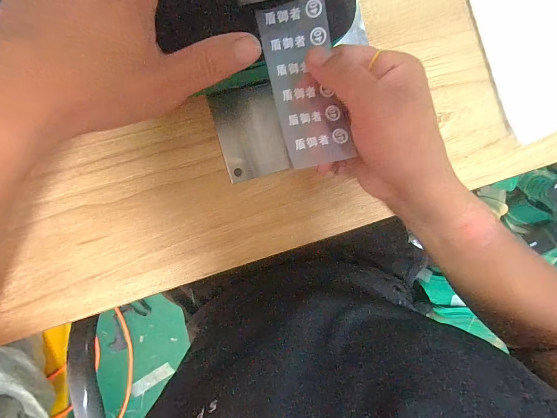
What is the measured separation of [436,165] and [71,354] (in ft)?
1.273

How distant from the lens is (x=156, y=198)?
24.4 cm

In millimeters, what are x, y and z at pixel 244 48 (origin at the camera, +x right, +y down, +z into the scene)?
(-19, -88, 162)

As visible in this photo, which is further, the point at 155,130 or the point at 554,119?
the point at 554,119

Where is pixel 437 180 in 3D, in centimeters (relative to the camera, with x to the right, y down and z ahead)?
(9.9, -1.8, 18.4)

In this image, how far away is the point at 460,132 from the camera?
27.0 centimetres

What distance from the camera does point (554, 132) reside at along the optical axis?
277 mm

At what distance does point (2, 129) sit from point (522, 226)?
1173 mm

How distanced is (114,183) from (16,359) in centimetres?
94.3

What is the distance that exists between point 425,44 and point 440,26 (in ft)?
0.066

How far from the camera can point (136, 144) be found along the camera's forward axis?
0.241 metres

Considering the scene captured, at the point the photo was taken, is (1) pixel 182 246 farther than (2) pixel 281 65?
Yes

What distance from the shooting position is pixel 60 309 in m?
0.238

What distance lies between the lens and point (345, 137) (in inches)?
7.66

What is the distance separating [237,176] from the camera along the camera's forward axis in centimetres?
24.8

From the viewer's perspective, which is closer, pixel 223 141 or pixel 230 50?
pixel 230 50

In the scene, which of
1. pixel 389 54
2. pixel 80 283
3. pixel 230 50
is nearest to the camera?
pixel 230 50

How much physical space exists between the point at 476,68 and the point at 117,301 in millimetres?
373

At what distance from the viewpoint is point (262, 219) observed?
0.834 ft

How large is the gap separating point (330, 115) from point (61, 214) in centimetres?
22.1

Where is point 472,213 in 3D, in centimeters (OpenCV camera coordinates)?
(13.2, 0.4, 20.0)

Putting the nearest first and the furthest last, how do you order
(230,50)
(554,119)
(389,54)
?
(230,50), (389,54), (554,119)

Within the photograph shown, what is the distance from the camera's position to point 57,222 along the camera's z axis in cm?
23.4
